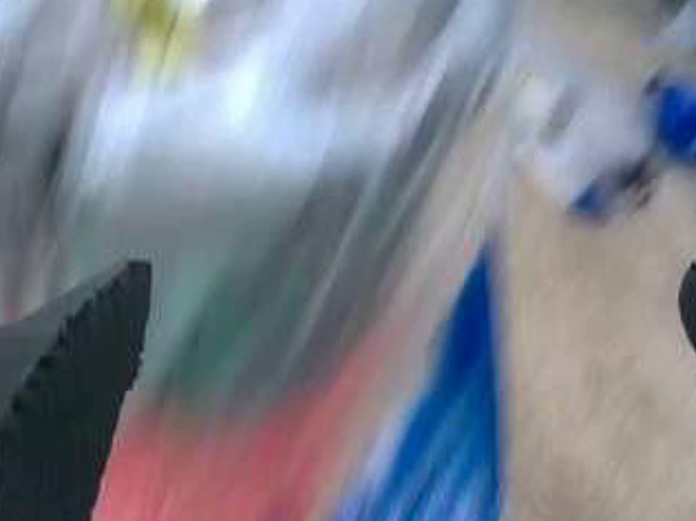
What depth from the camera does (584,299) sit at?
0.738 meters

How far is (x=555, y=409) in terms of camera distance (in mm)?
656

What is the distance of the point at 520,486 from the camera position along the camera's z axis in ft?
1.967

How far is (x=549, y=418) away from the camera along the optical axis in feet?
2.127

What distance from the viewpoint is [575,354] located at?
0.697 metres

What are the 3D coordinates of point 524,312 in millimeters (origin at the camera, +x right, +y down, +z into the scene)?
(176, 40, 710)

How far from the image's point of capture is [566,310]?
2.380ft

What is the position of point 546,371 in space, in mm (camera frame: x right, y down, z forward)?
(189, 81, 677)

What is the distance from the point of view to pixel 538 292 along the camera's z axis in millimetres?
729

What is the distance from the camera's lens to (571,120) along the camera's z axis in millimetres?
857

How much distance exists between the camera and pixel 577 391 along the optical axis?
0.673 metres

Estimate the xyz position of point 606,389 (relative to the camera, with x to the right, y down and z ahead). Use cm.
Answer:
(24.8, 9.4, 68.0)
